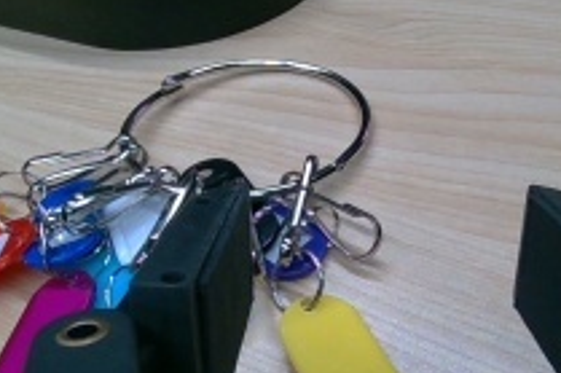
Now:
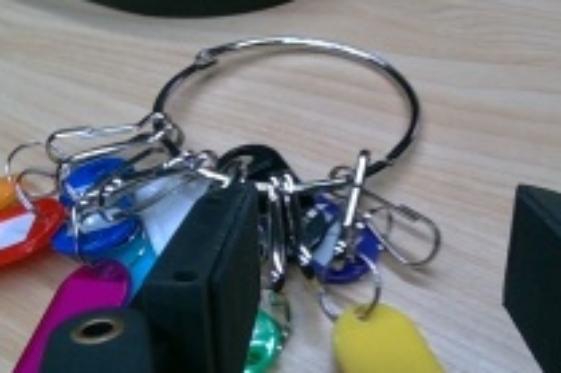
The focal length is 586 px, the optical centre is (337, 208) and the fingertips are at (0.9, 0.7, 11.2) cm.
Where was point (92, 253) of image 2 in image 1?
[61, 265]
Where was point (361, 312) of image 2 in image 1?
[307, 304]
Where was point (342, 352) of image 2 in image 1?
[288, 341]
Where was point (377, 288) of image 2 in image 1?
[320, 281]
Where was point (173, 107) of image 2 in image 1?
[139, 130]
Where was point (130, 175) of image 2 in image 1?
[90, 191]
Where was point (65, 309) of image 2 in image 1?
[36, 319]
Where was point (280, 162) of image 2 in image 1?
[237, 172]
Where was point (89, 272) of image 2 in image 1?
[58, 283]
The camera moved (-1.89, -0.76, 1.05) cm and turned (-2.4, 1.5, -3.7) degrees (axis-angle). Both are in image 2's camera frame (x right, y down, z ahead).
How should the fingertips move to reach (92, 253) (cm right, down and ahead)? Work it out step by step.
Same point in image 1: (61, 265)
Lens distortion: small
With the camera's turn undone = (61, 265) rotated by (2.4, -1.5, 3.7) degrees = (40, 222)
Shift in x = 40 - 92 = -52 px
Pixels from centre = 40 - 337 = -297 px
Depth = (focal length · move right - pixels from centre · move ahead) / shift = (586 · (-1.89) - (-297) · 1.05) / (-52) = (-1107.54 - (-311.85)) / (-52) = -795.69 / (-52) = 15.3 cm
Right of the camera = (x - centre x) · depth / focal length = (92 - 337) · 15.3 / 586 = -6.4 cm
Down from the camera = (y - centre y) · depth / focal length = (253 - 208) · 15.3 / 586 = 1.2 cm
From the fingertips = (right, down, depth) - fingertips = (-6.4, 1.2, 15.3) - (0.9, 0.7, 11.2) = (-7.3, 0.5, 4.1) cm
Between the fingers? no
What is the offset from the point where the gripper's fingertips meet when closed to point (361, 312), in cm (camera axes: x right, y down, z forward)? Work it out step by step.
Same point in image 1: (307, 304)
Lens distortion: small
With the camera's turn undone = (307, 304) rotated by (2.4, -1.5, 3.7) degrees = (287, 277)
Shift in x = 287 - 361 = -74 px
Pixels from centre = 287 - 337 = -50 px
Depth = (focal length · move right - pixels from centre · move ahead) / shift = (586 · (-1.89) - (-50) · 1.05) / (-74) = (-1107.54 - (-52.5)) / (-74) = -1055.04 / (-74) = 14.3 cm
Right of the camera = (x - centre x) · depth / focal length = (361 - 337) · 14.3 / 586 = 0.6 cm
Down from the camera = (y - centre y) · depth / focal length = (312 - 208) · 14.3 / 586 = 2.5 cm
From the fingertips = (right, down, depth) - fingertips = (0.6, 2.5, 14.3) - (0.9, 0.7, 11.2) = (-0.3, 1.8, 3.1) cm
Between the fingers? no
